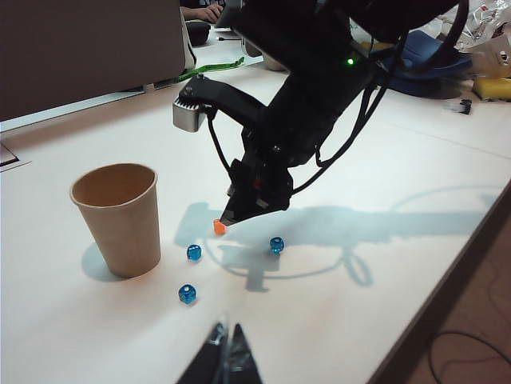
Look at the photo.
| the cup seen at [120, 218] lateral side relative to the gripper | Left. |
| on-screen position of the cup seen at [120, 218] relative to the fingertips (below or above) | Above. |
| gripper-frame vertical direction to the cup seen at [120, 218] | Down. |
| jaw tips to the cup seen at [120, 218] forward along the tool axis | 192 mm. |
